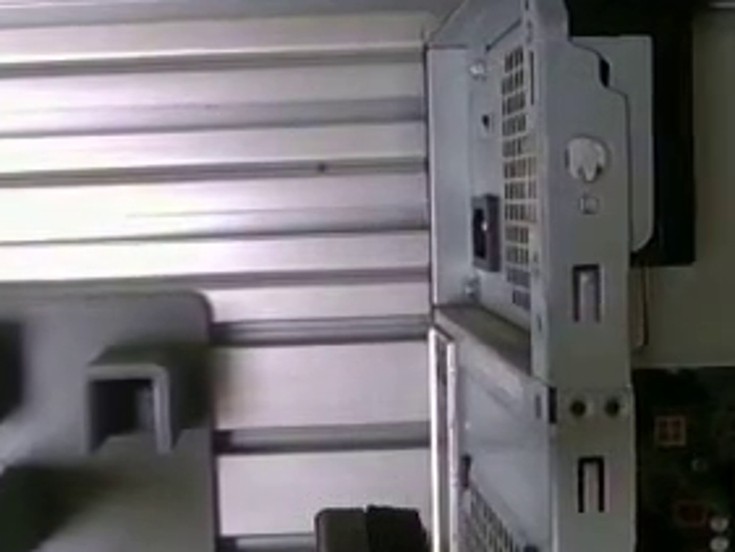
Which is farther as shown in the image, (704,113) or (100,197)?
(100,197)

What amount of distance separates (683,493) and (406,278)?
122 millimetres

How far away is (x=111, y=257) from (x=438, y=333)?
0.120 m

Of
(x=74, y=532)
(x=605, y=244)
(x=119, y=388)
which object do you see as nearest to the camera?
(x=605, y=244)

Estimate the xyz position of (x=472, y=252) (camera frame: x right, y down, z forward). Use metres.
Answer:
(0.035, -0.008, 0.357)

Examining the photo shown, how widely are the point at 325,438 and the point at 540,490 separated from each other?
0.169 metres

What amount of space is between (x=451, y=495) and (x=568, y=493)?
12.1cm

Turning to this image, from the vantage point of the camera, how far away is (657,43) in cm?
20.9

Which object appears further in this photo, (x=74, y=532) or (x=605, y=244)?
(x=74, y=532)

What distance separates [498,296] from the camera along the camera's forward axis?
0.325m

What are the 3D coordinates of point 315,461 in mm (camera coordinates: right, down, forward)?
(-20, 67, 381)

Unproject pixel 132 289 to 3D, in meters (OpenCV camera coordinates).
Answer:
(-0.086, 0.005, 0.371)

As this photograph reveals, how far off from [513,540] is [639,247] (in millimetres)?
78

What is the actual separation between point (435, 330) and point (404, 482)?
61mm

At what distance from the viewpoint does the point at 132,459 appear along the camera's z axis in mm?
371

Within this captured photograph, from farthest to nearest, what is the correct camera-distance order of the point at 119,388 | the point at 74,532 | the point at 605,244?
the point at 74,532
the point at 119,388
the point at 605,244

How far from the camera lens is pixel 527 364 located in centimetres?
23.5

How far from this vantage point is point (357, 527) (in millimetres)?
158

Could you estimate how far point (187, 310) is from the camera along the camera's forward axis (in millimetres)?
370

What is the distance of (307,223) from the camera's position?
0.374m

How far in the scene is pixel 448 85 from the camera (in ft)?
1.194

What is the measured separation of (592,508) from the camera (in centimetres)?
21.1

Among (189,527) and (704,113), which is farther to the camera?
(189,527)
